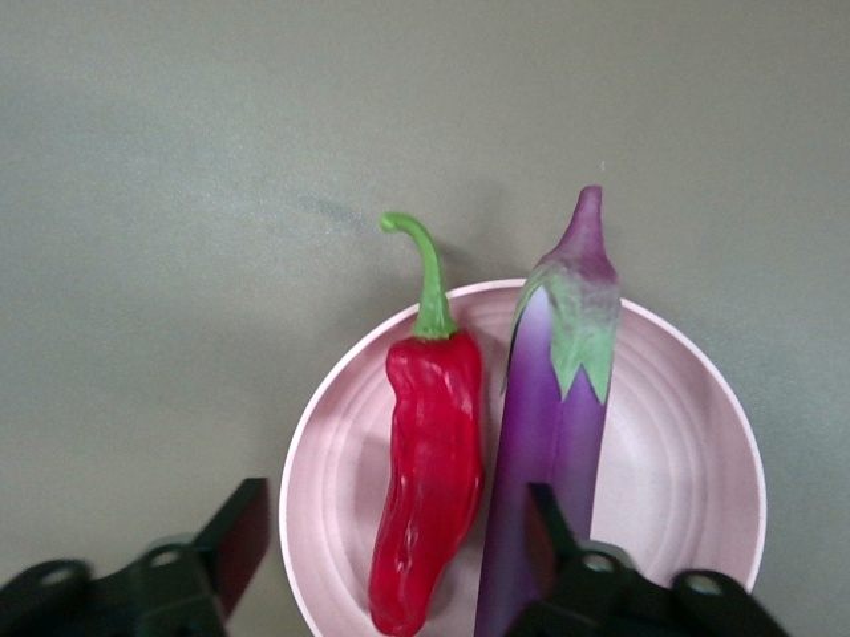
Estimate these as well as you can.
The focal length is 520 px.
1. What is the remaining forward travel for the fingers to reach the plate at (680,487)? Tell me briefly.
I'd say 2.3 inches.
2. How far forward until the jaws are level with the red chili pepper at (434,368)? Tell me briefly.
It's 1.0 inches.
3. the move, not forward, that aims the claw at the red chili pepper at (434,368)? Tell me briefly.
Roughly 0.5 inches right and 1.7 inches up.
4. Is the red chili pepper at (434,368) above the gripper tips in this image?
Yes.
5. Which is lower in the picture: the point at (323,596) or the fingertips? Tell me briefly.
In the picture, the point at (323,596) appears lower than the fingertips.
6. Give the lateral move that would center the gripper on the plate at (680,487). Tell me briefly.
About 4.8 inches right.
